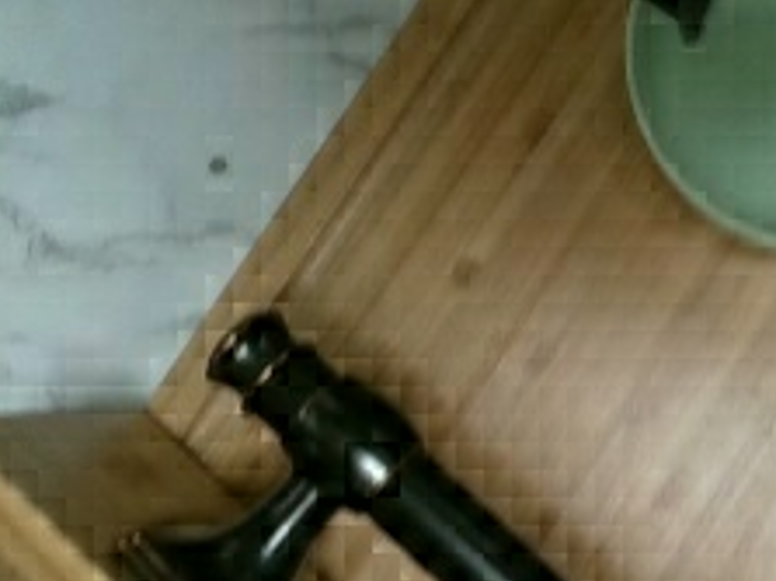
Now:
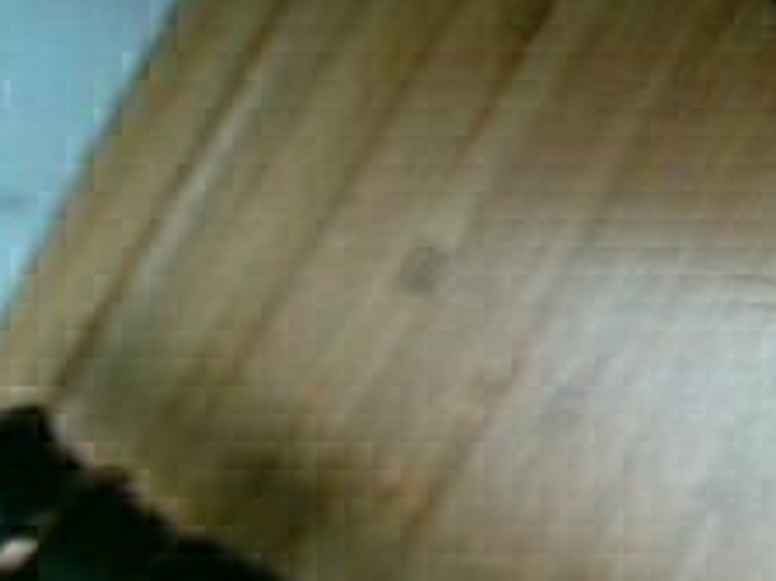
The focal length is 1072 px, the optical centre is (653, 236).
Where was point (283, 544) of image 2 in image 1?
hidden
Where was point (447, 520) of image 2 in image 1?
[469, 420]
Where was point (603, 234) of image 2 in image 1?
[569, 259]
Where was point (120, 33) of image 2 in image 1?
[302, 133]
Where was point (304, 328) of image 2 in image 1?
[396, 305]
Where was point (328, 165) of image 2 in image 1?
[416, 213]
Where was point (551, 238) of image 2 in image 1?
[539, 260]
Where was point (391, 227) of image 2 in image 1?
[449, 250]
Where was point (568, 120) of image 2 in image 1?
[553, 193]
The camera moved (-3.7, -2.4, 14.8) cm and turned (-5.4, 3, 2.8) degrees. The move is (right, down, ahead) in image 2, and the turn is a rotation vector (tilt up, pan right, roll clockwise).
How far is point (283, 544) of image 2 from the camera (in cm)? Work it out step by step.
In image 1: hidden, so can't triangulate
Estimated depth ≈ 20.4 cm
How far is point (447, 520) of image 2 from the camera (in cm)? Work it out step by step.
In image 1: (469, 420)
Lens distortion: small
Without the rotation = (469, 420) rotated by (5.4, -3, -2.8) degrees = (420, 329)
Parallax in y = 329 - 520 = -191 px
Pixels from centre = 329 - 236 = 93 px
Depth = (focal length × move down - pixels from centre × move ahead) / parallax = (1072 × (-2.4) - 93 × 14.8) / (-191) = (-2572.8 - 1376.4) / (-191) = -3949.2 / (-191) = 20.7 cm
